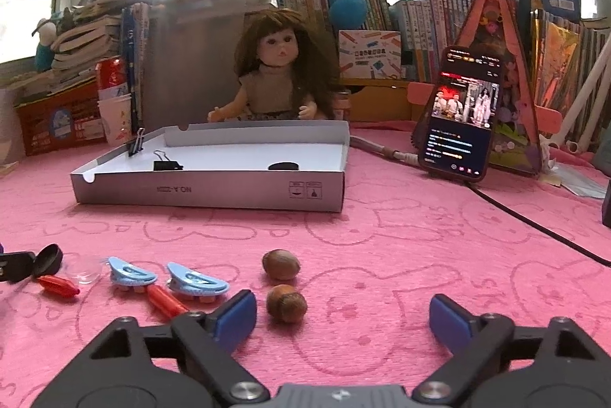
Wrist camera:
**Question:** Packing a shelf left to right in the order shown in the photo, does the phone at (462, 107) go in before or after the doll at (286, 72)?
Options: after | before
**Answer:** after

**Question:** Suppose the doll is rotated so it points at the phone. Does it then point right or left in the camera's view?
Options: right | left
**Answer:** right

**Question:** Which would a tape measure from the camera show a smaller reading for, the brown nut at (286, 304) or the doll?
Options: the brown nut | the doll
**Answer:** the brown nut

